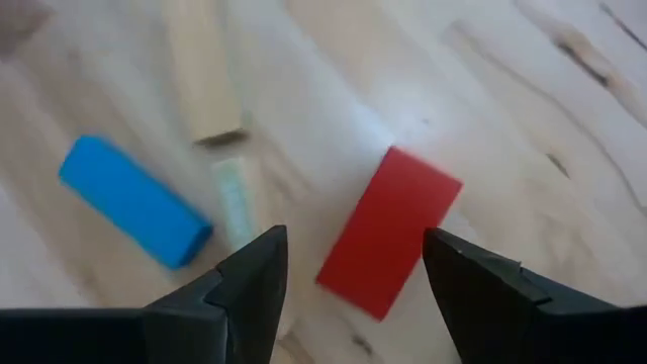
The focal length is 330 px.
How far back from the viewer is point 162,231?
151 mm

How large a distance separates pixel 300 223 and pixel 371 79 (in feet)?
0.245

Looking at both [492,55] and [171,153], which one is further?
[171,153]

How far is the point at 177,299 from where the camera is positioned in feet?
0.198

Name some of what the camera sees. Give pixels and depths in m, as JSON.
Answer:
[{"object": "blue block", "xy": [133, 214], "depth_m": 0.153}, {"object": "red block", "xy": [389, 232], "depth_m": 0.123}]

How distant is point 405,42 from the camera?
0.486 ft

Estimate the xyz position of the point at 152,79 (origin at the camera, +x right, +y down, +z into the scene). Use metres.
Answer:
(-0.090, -0.053, 0.166)

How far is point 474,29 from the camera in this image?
0.472ft

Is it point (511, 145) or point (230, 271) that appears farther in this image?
point (511, 145)

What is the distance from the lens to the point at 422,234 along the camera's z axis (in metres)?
0.121

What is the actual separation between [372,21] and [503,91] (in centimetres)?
6.7

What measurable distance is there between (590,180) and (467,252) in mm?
95

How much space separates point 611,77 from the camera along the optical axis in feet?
0.447

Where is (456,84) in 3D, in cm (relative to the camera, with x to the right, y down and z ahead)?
(5.7, -4.4, 14.5)

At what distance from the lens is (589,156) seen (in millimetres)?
138

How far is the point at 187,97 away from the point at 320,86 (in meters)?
0.066

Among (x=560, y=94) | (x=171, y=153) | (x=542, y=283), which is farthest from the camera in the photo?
(x=171, y=153)

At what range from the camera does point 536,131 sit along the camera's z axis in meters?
0.141
